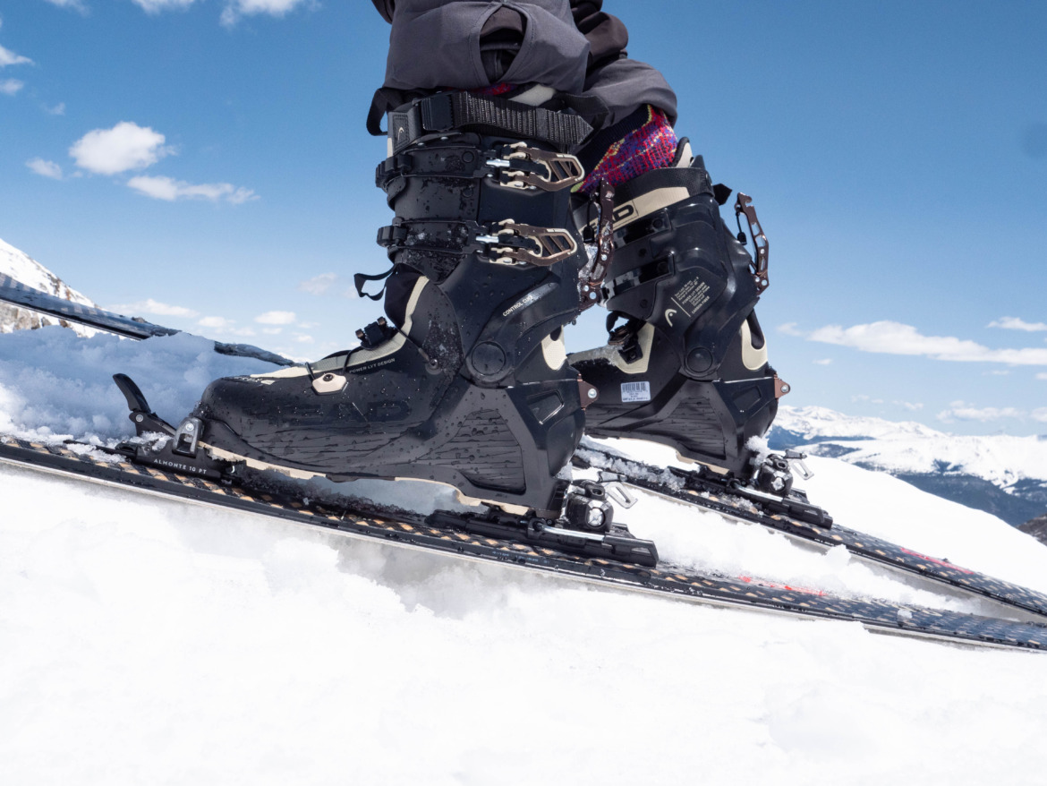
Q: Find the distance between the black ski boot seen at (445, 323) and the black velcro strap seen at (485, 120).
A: 5.8 inches
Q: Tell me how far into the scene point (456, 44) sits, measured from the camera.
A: 21.5 inches
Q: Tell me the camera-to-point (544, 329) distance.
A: 24.1 inches
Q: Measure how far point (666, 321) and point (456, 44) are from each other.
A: 16.1 inches
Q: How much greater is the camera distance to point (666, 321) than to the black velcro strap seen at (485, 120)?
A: 11.9 inches
